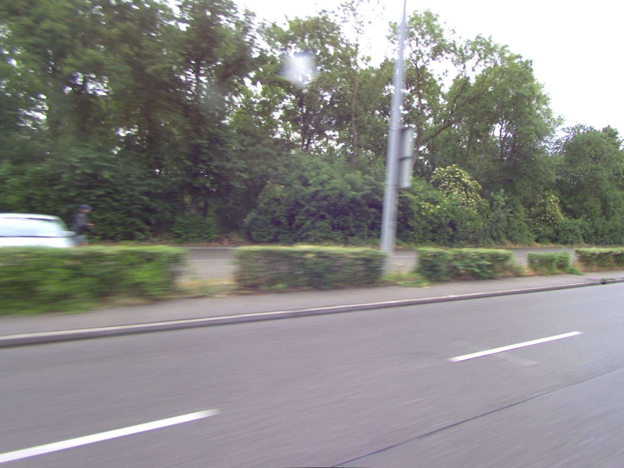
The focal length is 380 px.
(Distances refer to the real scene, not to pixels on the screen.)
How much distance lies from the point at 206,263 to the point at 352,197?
13.7 m

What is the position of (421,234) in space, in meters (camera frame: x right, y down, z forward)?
(8.18, 0.07, 28.45)

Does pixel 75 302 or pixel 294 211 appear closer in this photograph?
pixel 75 302

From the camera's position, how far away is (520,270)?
43.4 feet

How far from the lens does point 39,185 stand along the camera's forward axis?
2052cm

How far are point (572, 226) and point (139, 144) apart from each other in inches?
1756

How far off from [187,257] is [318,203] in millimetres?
16304

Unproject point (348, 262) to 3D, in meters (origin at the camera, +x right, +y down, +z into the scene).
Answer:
(0.90, 0.67, 9.50)

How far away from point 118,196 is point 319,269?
17.1m

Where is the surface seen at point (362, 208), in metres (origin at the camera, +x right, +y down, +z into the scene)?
(3.35, -1.60, 25.40)

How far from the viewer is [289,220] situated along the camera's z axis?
30.2 metres

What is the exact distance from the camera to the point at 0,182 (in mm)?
19882

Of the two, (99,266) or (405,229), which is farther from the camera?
(405,229)

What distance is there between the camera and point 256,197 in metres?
31.1

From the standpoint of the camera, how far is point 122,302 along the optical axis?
6.87 metres

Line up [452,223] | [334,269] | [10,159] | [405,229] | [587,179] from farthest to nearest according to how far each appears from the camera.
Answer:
[587,179], [452,223], [405,229], [10,159], [334,269]

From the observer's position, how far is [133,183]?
2239 cm

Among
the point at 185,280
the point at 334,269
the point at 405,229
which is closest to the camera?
the point at 185,280

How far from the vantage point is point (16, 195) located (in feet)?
64.7

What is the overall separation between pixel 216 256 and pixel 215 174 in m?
12.2

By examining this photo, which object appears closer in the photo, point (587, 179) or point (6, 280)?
point (6, 280)

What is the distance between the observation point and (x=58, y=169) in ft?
67.6

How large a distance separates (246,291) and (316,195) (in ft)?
52.7
